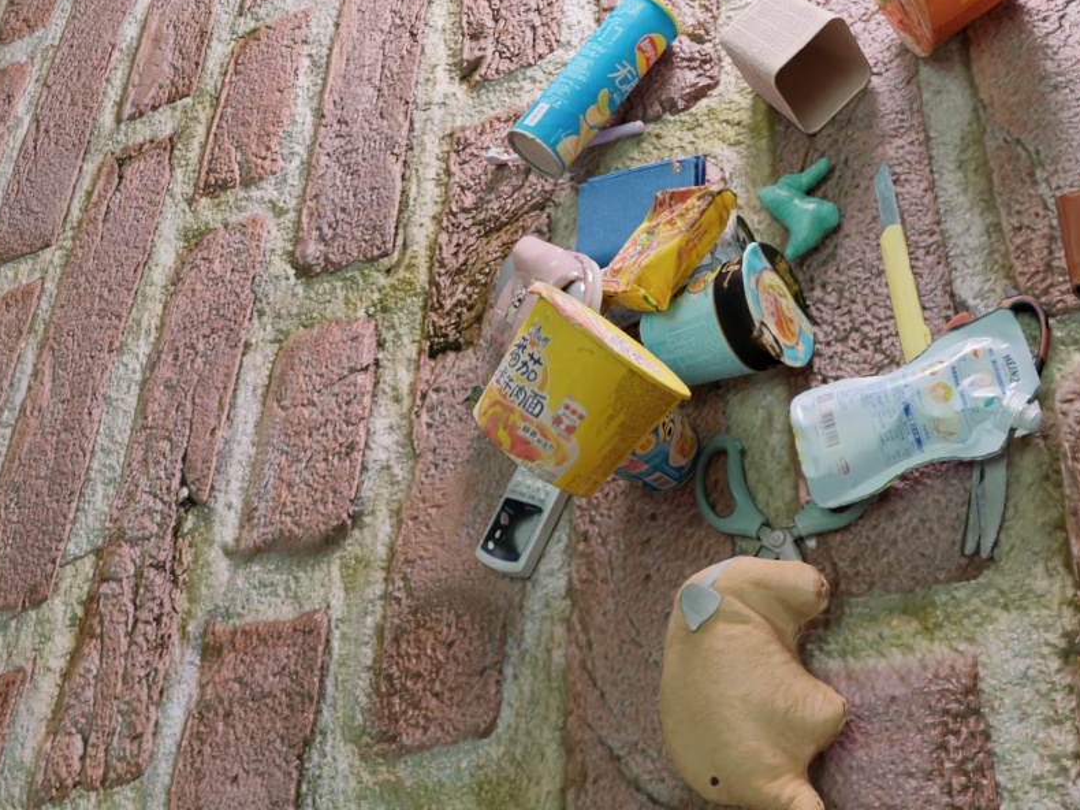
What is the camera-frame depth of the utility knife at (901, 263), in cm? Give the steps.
Opposite edges: (878, 168), (920, 354)
True size across the view: about 16.1 cm
Size in the image = sqrt((920 - 878)^2 + (354 - 168)^2) = 191 px
Focal length: about 1250 px
Depth = focal length * true size / size in the image = 1250 * 16.1 / 191 = 105.4 cm
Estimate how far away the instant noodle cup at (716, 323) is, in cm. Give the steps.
Opposite edges: (649, 351), (788, 262)
True size across the view: about 13.9 cm
Size in the image = sqrt((788 - 649)^2 + (351 - 262)^2) = 165 px
Depth = focal length * true size / size in the image = 1250 * 13.9 / 165 = 105.3 cm
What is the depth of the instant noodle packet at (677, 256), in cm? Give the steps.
Opposite edges: (718, 185), (630, 310)
True size across the view: about 13.0 cm
Size in the image = sqrt((718 - 630)^2 + (310 - 185)^2) = 153 px
Depth = focal length * true size / size in the image = 1250 * 13.0 / 153 = 106.2 cm
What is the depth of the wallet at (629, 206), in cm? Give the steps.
Opposite edges: (581, 253), (700, 155)
True size across the view: about 14.9 cm
Size in the image = sqrt((700 - 581)^2 + (253 - 155)^2) = 154 px
Depth = focal length * true size / size in the image = 1250 * 14.9 / 154 = 120.9 cm
